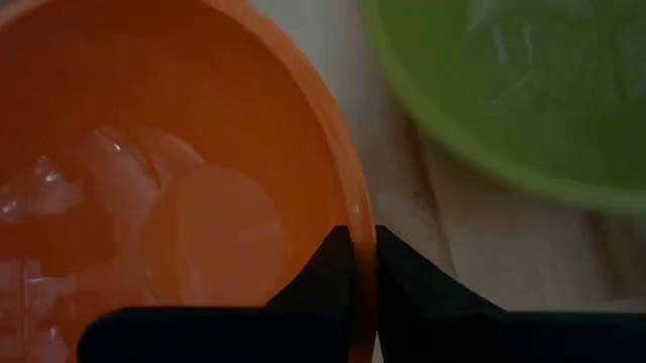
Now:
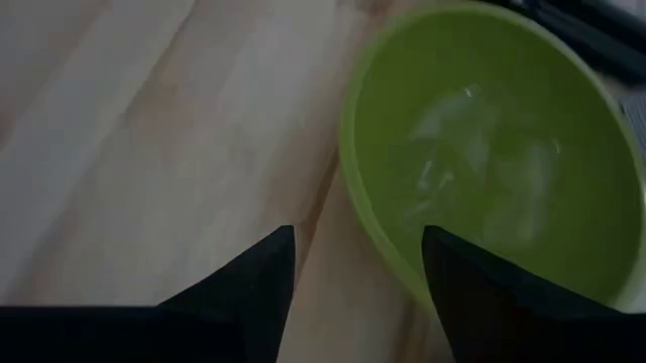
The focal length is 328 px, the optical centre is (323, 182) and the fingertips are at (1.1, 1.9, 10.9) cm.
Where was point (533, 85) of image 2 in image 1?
out of view
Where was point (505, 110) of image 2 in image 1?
out of view
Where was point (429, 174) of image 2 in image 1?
[506, 46]
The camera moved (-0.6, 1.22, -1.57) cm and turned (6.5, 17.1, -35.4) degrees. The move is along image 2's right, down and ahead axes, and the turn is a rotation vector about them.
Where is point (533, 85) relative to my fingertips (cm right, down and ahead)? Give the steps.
Match in image 1: out of view, so can't triangulate
Depth ≈ 21.6 cm
Right of the camera ≈ 14.0 cm
Down from the camera ≈ -6.5 cm
Offset = (right, down, depth) − fingertips = (14.0, -6.5, 21.6) − (1.1, 1.9, 10.9) = (12.9, -8.4, 10.7) cm
Is that point where the fingertips would close? no
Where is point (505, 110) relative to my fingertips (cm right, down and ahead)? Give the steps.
Match in image 1: out of view, so can't triangulate
Depth ≈ 22.7 cm
Right of the camera ≈ 12.7 cm
Down from the camera ≈ -5.1 cm
Offset = (right, down, depth) − fingertips = (12.7, -5.1, 22.7) − (1.1, 1.9, 10.9) = (11.6, -7.0, 11.8) cm
Is that point where the fingertips would close? no
